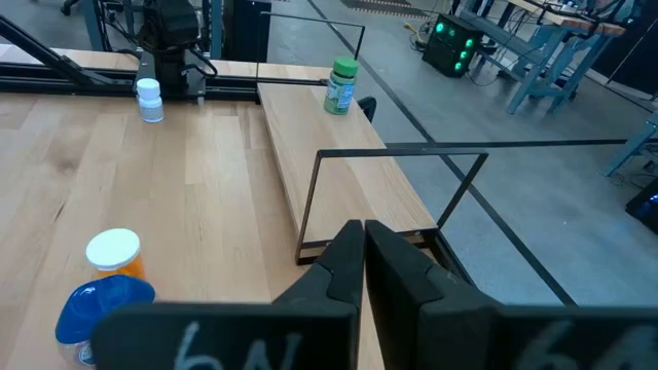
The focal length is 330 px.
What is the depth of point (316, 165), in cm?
32.7
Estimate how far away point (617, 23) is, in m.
3.33
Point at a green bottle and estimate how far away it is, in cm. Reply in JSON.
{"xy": [340, 86], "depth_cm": 61.5}
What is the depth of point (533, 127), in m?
3.22
